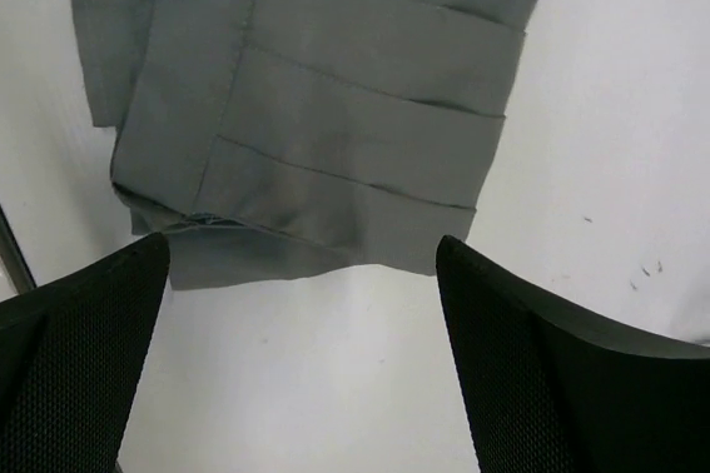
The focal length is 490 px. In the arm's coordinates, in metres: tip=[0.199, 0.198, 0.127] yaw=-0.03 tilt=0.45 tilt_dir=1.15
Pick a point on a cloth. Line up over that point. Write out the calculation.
Cloth: at (299, 49)
Where the gripper would land: (273, 133)
Offset right in the image ~ 0.014 m
Offset up in the image ~ 0.037 m
Image right, in the arm's axes = (cos(yaw), sin(yaw)) = (cos(-0.03), sin(-0.03)) = (1.000, -0.030)
Image up, in the arm's axes = (-sin(yaw), cos(yaw)) = (0.030, 1.000)
Move = offset right * image right + offset up * image up = 0.014 * (1.000, -0.030) + 0.037 * (0.030, 1.000) = (0.015, 0.037) m
Target = tip + move = (0.199, 0.198) + (0.015, 0.037) = (0.214, 0.235) m
Distance to move = sqrt(0.015**2 + 0.037**2) = 0.040 m
Already lined up (within 0.02 m)? 0.040 >= 0.02, so no
